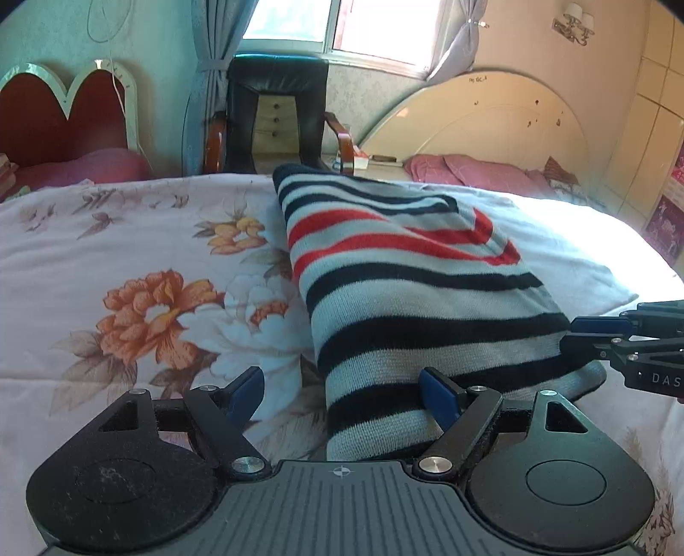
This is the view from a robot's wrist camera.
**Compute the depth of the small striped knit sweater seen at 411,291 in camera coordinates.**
7.1 inches

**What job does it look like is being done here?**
Folding or handling clothing

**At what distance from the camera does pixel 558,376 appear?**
6.4 inches

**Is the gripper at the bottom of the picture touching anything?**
Yes, its right finger appears to be up against the striped knit fabric.

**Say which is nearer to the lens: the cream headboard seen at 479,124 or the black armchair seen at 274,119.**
the black armchair

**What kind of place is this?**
It looks like a bedroom, with headboards, a chair and a curtained window in the background.

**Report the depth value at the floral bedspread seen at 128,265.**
9.3 inches

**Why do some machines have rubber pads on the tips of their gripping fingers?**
Rubber adds friction and a little cushioning, so items are less likely to slip or get damaged.

